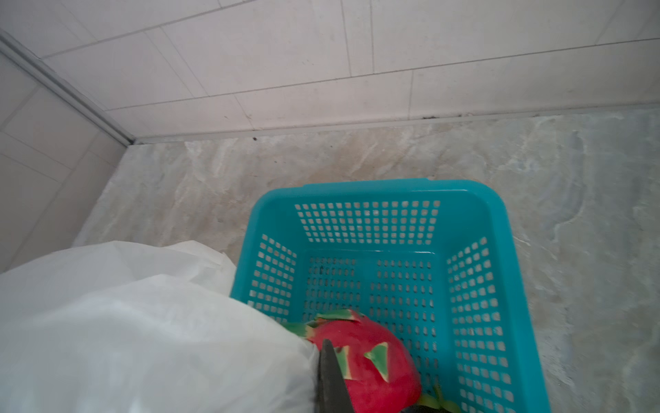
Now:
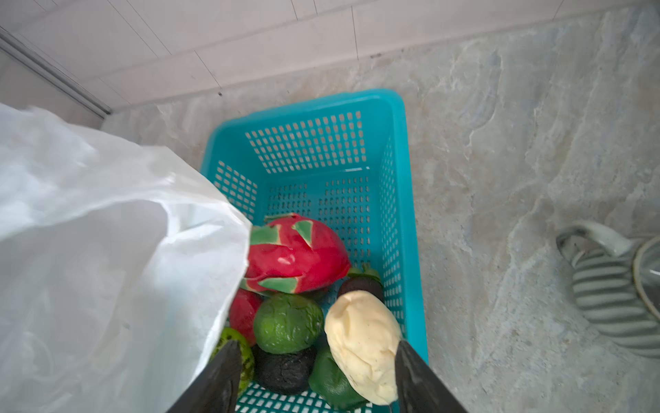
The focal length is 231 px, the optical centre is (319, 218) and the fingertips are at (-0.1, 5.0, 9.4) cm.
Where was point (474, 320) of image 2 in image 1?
out of view
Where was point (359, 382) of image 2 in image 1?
out of view
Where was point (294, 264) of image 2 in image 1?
[367, 405]
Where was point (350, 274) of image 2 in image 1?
[423, 406]
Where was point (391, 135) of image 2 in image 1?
[488, 237]
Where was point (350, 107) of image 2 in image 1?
[428, 195]
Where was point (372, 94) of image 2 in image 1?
[458, 187]
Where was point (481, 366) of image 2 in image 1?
out of view
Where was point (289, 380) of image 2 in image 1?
out of view
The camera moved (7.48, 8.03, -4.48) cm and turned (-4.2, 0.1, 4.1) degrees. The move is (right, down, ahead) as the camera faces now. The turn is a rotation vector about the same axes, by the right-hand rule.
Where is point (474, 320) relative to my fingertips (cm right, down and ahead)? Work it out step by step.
In image 1: out of view, so can't triangulate
Depth by eye ≈ 25.9 cm
Right of the camera ≈ 17.5 cm
Down from the camera ≈ 10.6 cm
From the fingertips = (right, down, depth) − fingertips = (17.5, 10.6, 25.9) − (-0.1, 5.0, 9.4) = (17.6, 5.6, 16.5) cm
Would the fingertips close on that exact spot? no
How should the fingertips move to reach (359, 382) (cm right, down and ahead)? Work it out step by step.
In image 1: out of view, so can't triangulate
Depth by eye ≈ 18.5 cm
Right of the camera ≈ 3.2 cm
Down from the camera ≈ 12.2 cm
From the fingertips = (right, down, depth) − fingertips = (3.2, 12.2, 18.5) − (-0.1, 5.0, 9.4) = (3.3, 7.2, 9.1) cm
Would the fingertips close on that exact spot? no
